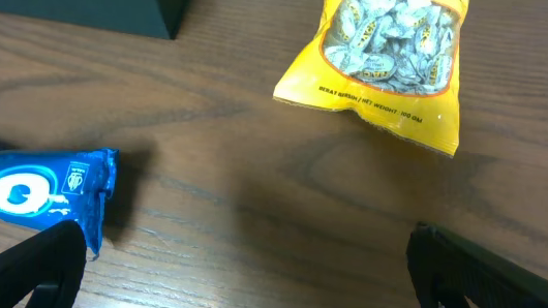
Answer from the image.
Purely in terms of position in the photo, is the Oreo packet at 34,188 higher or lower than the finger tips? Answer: higher
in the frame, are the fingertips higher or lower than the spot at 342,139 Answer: lower
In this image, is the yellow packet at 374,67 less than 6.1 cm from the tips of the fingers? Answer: no
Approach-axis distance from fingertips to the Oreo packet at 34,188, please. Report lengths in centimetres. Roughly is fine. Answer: 7 cm
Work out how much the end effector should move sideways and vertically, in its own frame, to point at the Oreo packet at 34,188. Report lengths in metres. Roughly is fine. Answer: left: 0.11 m / down: 0.03 m
